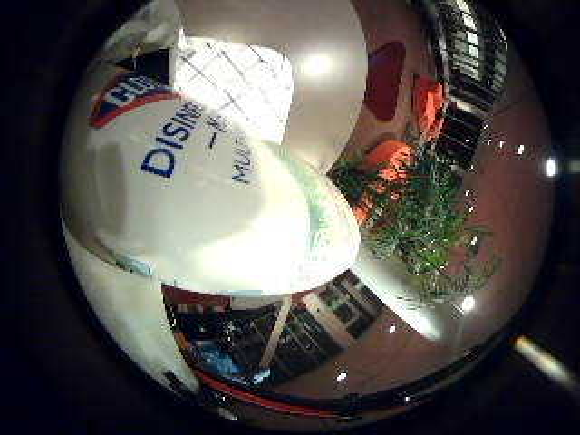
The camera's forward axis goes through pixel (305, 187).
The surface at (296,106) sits 13.8 inches from the camera.
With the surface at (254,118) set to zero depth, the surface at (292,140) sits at 4.9 inches.
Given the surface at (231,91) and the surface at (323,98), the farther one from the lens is the surface at (323,98).
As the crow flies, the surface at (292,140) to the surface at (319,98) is 6.1 inches.
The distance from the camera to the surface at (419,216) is 22.7 inches.
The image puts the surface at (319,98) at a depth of 15.0 inches.
